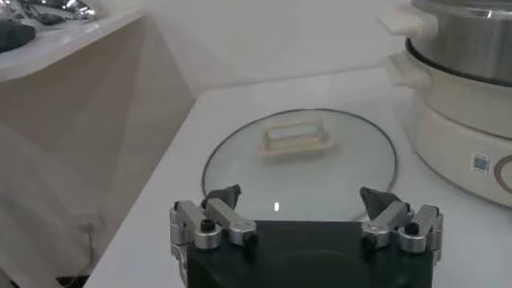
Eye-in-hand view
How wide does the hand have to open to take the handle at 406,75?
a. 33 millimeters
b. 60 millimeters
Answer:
a.
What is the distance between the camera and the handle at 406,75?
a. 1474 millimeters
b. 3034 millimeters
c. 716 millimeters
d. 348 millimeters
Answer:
d.
